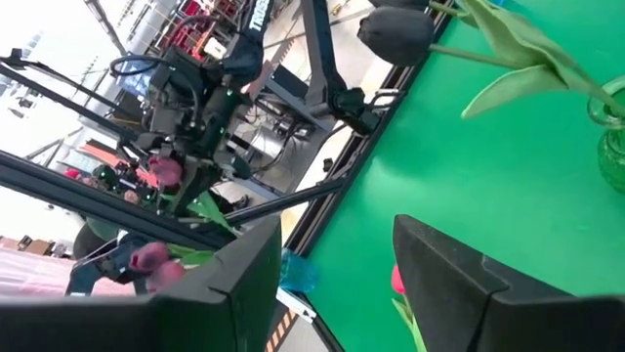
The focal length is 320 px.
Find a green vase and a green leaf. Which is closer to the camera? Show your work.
Green vase: pixel (608, 150), depth ~ 27.0 cm
Green leaf: pixel (528, 81), depth ~ 19.5 cm
Compare the depths: 19.5 < 27.0
Closer: green leaf
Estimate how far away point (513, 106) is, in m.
0.45
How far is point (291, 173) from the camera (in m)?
2.34
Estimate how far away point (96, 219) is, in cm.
46.6
